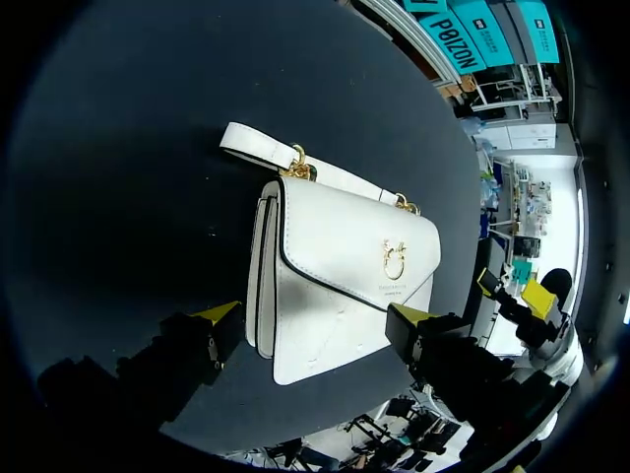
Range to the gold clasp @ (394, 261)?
Around 6.8 inches.
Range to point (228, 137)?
Around 4.3 inches.
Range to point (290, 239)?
Around 4.7 inches.
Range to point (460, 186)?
Around 15.7 inches.
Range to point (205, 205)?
Around 5.4 inches.
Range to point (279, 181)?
Around 5.0 inches.
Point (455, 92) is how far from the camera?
The depth is 25.2 inches.
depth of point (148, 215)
The depth is 4.5 inches.
